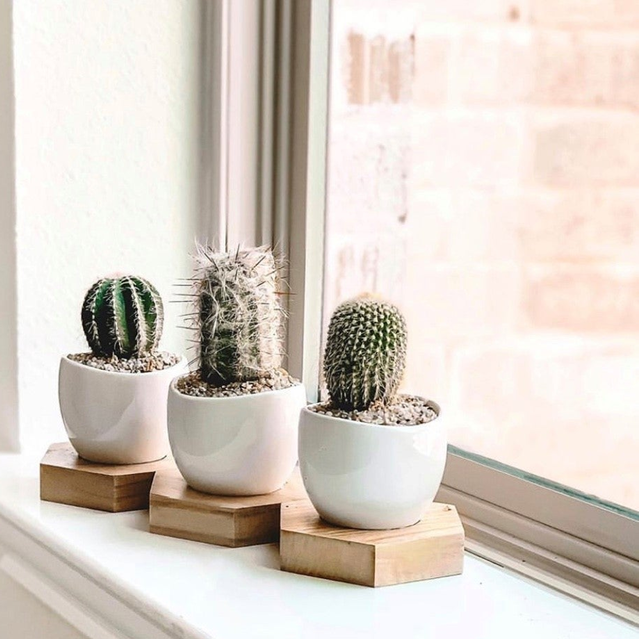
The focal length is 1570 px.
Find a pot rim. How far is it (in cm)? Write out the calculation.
Position in the image: (375, 425)
Opposite edges: (303, 411), (439, 419)
Apparent size = √((439 − 303)² + (419 − 411)²) = 136 px
Real size ≈ 7.4 cm
Depth = focal length × real size ÷ apparent size = 1570 × 7.4 ÷ 136 = 85.4 cm
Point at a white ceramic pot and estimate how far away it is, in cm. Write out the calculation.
Position in the image: (370, 468)
Opposite edges: (300, 463), (442, 474)
Apparent size = √((442 − 300)² + (474 − 463)²) = 142 px
Real size ≈ 7.8 cm
Depth = focal length × real size ÷ apparent size = 1570 × 7.8 ÷ 142 = 86.2 cm
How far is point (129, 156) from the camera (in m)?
1.135
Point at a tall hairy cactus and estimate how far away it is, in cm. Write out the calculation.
Position in the image: (237, 313)
Opposite edges: (237, 249), (238, 381)
Apparent size = √((238 − 237)² + (381 − 249)²) = 132 px
Real size ≈ 7.8 cm
Depth = focal length × real size ÷ apparent size = 1570 × 7.8 ÷ 132 = 92.8 cm
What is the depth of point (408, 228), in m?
1.096
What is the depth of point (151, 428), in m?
1.017
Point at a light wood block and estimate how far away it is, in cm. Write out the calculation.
Position in the image: (371, 547)
Opposite edges: (281, 544), (462, 550)
Apparent size = √((462 − 281)² + (550 − 544)²) = 181 px
Real size ≈ 10.1 cm
Depth = focal length × real size ÷ apparent size = 1570 × 10.1 ÷ 181 = 87.6 cm
